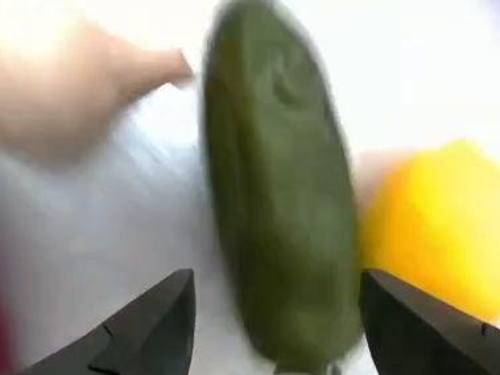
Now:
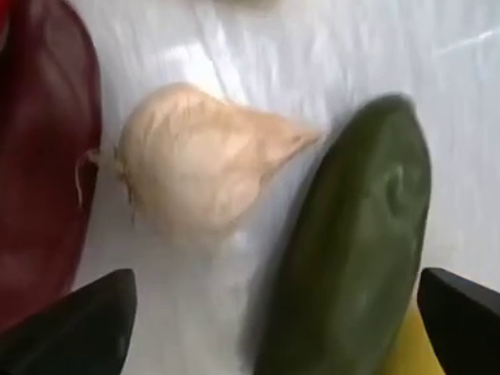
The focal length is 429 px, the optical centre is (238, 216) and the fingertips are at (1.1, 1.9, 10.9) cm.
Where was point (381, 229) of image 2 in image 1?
[288, 131]
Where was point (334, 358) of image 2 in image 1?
[304, 278]
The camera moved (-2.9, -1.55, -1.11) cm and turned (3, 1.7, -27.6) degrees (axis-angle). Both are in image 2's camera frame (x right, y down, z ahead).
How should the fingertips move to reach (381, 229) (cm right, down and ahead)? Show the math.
In image 1: (288, 131)
Lens distortion: small
Without the rotation = (288, 131) rotated by (-3, -1.7, 27.6) degrees = (303, 183)
Parallax in x = 303 - 381 = -78 px
Pixels from centre = 303 - 238 = 65 px
Depth = (focal length * move right - pixels from centre * move ahead) / parallax = (429 * (-2.9) - 65 * (-1.11)) / (-78) = (-1244.1 - (-72.15)) / (-78) = -1171.95 / (-78) = 15.0 cm
Right of the camera = (x - centre x) * depth / focal length = (381 - 238) * 15.0 / 429 = 5.0 cm
Down from the camera = (y - centre y) * depth / focal length = (229 - 216) * 15.0 / 429 = 0.5 cm
From the fingertips = (right, down, depth) - fingertips = (5.0, 0.5, 15.0) - (1.1, 1.9, 10.9) = (3.9, -1.4, 4.1) cm
Between the fingers? no
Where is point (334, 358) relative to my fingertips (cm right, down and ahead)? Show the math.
In image 1: (304, 278)
Lens distortion: small
Without the rotation = (304, 278) rotated by (-3, -1.7, 27.6) degrees = (250, 321)
Parallax in x = 250 - 334 = -84 px
Pixels from centre = 250 - 238 = 12 px
Depth = (focal length * move right - pixels from centre * move ahead) / parallax = (429 * (-2.9) - 12 * (-1.11)) / (-84) = (-1244.1 - (-13.32)) / (-84) = -1230.78 / (-84) = 14.7 cm
Right of the camera = (x - centre x) * depth / focal length = (334 - 238) * 14.7 / 429 = 3.3 cm
Down from the camera = (y - centre y) * depth / focal length = (358 - 216) * 14.7 / 429 = 4.9 cm
From the fingertips = (right, down, depth) - fingertips = (3.3, 4.9, 14.7) - (1.1, 1.9, 10.9) = (2.2, 3.0, 3.8) cm
Between the fingers? no
